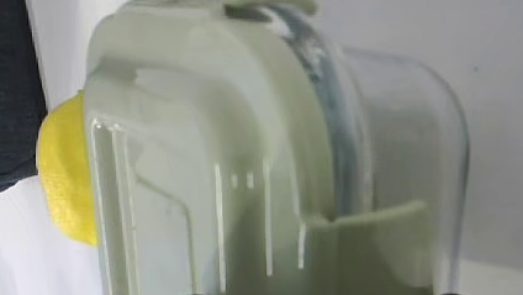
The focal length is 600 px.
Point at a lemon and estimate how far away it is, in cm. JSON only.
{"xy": [65, 178], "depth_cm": 25.1}
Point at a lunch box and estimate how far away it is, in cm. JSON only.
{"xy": [273, 183], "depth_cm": 9.7}
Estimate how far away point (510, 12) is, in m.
0.13
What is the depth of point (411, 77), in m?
0.14
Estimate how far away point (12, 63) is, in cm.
37.9
